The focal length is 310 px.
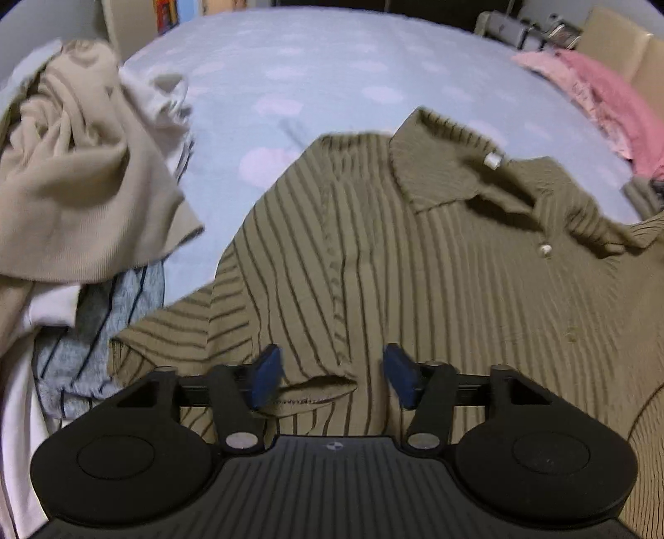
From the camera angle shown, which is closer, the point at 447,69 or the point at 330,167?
the point at 330,167

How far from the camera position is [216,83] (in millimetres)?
434

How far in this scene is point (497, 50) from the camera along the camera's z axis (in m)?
0.84

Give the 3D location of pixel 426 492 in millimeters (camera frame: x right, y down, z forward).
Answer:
(18, 40, 45)

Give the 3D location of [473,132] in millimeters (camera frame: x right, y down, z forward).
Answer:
(166, -169, 309)

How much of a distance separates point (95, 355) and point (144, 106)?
0.22m

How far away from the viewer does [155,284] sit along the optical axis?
0.699 ft

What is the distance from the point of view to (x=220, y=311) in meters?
0.20

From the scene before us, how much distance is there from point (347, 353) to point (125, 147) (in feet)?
0.72

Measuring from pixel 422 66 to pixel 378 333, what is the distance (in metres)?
0.62

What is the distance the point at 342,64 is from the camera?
0.50 meters

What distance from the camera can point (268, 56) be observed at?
514mm

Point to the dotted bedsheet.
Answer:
(324, 70)

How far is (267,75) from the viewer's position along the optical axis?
452 mm

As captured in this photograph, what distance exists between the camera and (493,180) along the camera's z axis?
0.30 metres

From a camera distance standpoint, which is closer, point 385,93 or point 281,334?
point 281,334

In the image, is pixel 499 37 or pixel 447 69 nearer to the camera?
pixel 447 69

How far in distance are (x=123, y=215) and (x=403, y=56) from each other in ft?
2.23
